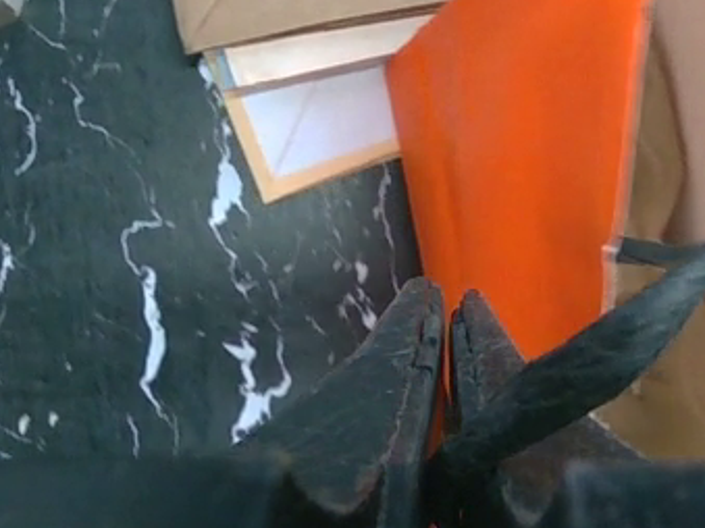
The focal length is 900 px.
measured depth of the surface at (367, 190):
41 centimeters.
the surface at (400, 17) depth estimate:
36 centimeters.
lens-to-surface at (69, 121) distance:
40 centimeters.
